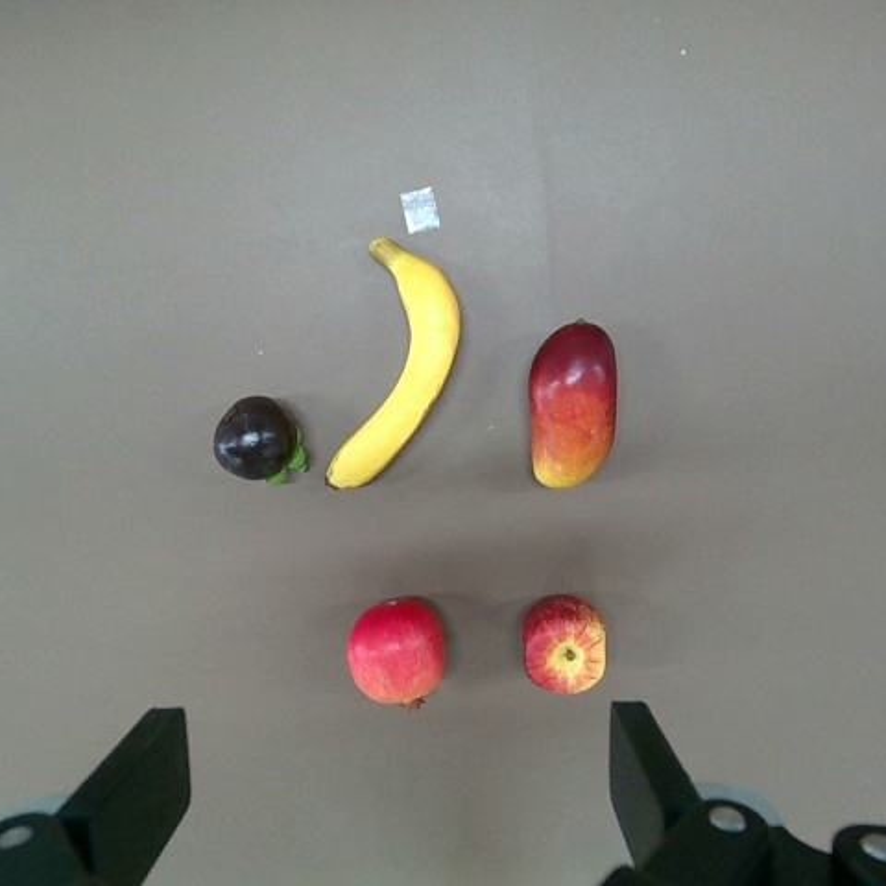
Wiping the photo from its right edge toward its left edge, which gets reached sooner, the banana or the apple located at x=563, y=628?
the apple

If the apple were pushed straight toward the banana, which way would it move from the camera's view, right or left?
left

With y measured downward from the top of the image, whose center has the higher y number, the apple or the banana?
the apple

